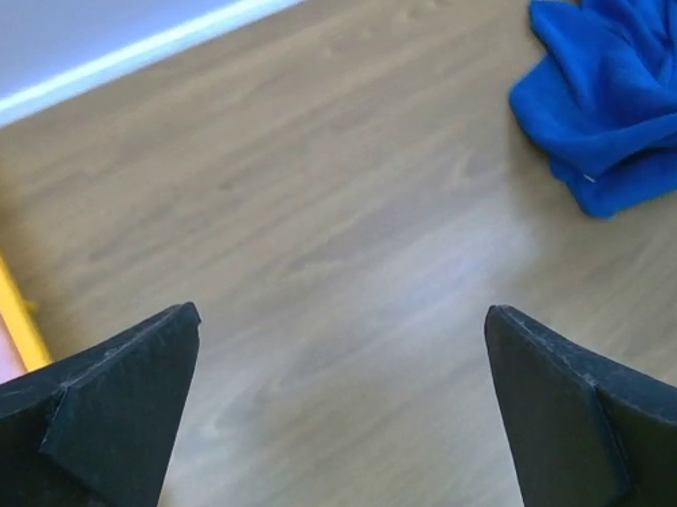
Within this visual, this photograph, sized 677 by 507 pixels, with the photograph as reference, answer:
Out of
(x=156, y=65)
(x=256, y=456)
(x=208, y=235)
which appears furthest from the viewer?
(x=156, y=65)

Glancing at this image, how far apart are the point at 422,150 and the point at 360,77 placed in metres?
0.093

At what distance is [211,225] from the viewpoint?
44.7cm

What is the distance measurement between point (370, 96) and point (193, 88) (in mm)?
162

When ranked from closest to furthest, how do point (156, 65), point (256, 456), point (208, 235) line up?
point (256, 456) < point (208, 235) < point (156, 65)

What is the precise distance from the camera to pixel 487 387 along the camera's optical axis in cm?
42.8

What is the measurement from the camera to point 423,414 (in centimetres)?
41.8

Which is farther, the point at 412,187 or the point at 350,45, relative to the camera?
the point at 350,45

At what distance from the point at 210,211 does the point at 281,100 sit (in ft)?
0.408

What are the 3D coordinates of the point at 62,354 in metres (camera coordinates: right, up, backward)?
(-0.209, -0.077, -0.407)

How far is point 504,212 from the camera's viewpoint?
475 millimetres

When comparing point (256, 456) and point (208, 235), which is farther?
point (208, 235)

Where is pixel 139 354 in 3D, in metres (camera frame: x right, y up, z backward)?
(-0.042, -0.021, -0.114)

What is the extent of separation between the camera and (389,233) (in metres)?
0.460

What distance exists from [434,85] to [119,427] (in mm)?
469

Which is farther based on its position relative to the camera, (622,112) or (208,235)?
(622,112)

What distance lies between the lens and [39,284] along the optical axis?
42.1cm

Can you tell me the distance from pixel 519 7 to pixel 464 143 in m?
0.180

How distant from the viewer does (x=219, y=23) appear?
0.504m

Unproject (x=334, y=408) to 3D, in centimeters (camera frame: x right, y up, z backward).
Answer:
(-0.3, -12.2, -41.4)

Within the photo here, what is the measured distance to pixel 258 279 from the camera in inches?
17.23

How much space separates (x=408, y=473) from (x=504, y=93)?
0.362 m

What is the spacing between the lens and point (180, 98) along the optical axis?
0.479 metres
